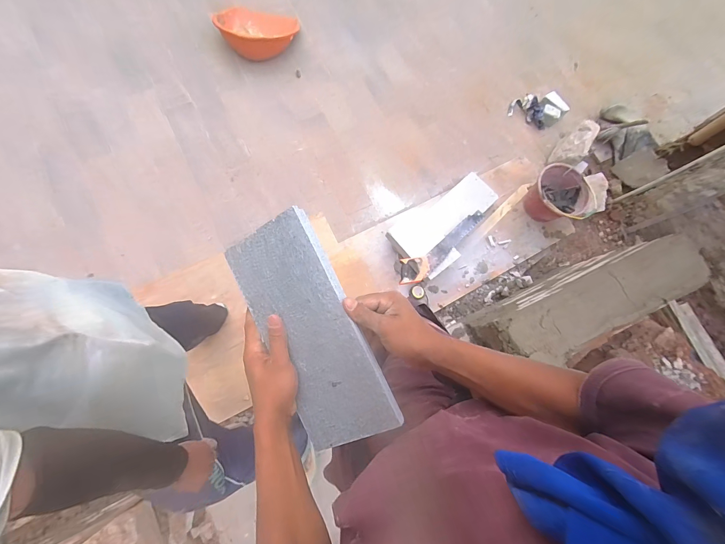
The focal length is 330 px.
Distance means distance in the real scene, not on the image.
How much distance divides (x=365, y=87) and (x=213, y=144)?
0.906 meters

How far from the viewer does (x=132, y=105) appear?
5.378 ft

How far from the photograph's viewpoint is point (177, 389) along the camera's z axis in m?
0.671

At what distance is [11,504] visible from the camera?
13.30 inches

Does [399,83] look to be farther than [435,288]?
Yes

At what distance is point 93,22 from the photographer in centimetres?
177.4

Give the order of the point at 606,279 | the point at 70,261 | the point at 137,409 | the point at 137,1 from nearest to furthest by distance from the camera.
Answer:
the point at 137,409 → the point at 606,279 → the point at 70,261 → the point at 137,1

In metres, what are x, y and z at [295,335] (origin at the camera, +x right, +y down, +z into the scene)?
(-0.088, 0.083, 0.431)

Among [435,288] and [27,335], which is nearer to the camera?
[27,335]

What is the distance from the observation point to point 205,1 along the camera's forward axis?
1937 mm

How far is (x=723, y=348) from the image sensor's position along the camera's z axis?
1.618 metres

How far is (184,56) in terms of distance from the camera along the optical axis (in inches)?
69.87

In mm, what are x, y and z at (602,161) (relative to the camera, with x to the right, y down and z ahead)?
(1412, -652, 1927)

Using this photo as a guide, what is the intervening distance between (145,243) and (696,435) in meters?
1.793

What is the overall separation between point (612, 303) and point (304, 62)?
188.8 cm

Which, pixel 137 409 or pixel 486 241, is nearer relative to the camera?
pixel 137 409

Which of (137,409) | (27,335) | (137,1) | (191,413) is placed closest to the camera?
(27,335)

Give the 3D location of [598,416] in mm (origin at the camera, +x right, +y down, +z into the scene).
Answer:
(238, 145, 330)

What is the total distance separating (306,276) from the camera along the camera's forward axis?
0.415m

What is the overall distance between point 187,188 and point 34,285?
1.133 meters

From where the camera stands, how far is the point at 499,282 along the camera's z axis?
5.358 ft

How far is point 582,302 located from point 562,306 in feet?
0.187

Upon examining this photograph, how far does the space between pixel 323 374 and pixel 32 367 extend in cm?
38.7
